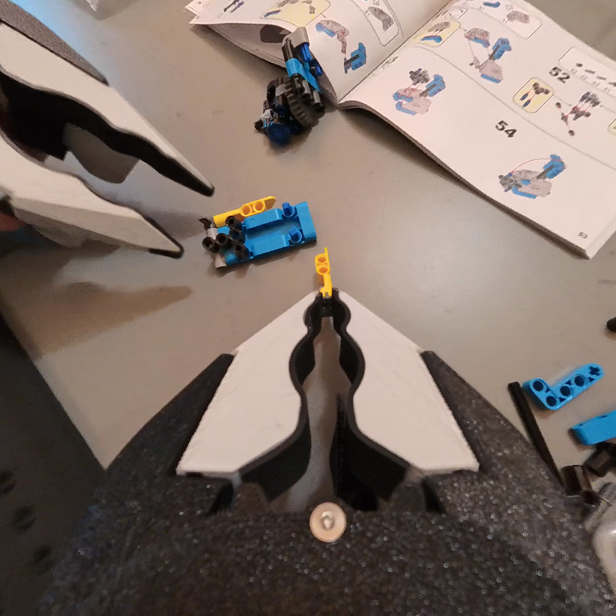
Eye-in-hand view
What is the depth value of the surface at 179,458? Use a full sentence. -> The estimated depth of the surface at 179,458 from the camera is 0.07 m.
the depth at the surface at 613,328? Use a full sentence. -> The surface at 613,328 has a depth from the camera of 0.14 m.
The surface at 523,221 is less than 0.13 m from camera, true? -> No.
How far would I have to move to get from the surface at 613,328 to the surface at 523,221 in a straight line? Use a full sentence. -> The surface at 523,221 lies at a distance from the surface at 613,328 of about 0.07 m.
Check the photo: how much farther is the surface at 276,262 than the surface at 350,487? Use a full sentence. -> The depth gap between the surface at 350,487 and the farther surface at 276,262 is 0.05 m.
